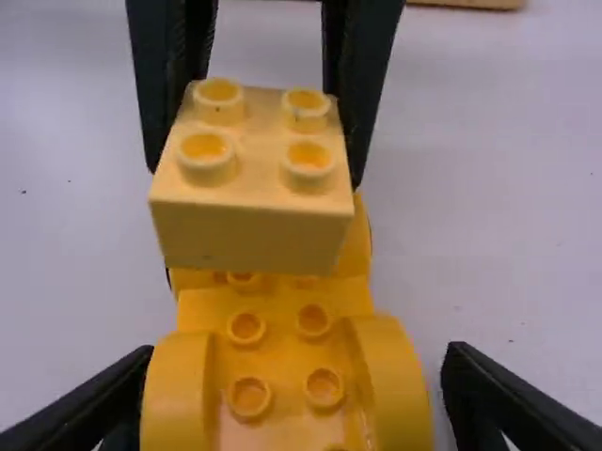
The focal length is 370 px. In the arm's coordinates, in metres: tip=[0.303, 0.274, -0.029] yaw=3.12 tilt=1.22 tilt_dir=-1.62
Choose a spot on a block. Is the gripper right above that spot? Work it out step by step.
Block: pixel (249, 233)
Where the gripper would land: (304, 364)
Error right in the picture ≈ -0.012 m
Error up in the picture ≈ 0.003 m
Picture right, in the arm's axes = (cos(yaw), sin(yaw)) = (cos(3.12), sin(3.12)) = (-1.000, 0.022)
Picture up, in the arm's axes = (-sin(yaw), cos(yaw)) = (-0.022, -1.000)
Move = error right × picture right + error up × picture up = -0.012 × (-1.000, 0.022) + 0.003 × (-0.022, -1.000) = (0.012, -0.003) m
New position = tip + move = (0.303, 0.274) + (0.012, -0.003) = (0.315, 0.271) m
Length of the move = √(0.012² + (-0.003)²) = 0.012 m
Lined up (within 0.02 m)? 0.012 < 0.02, so yes
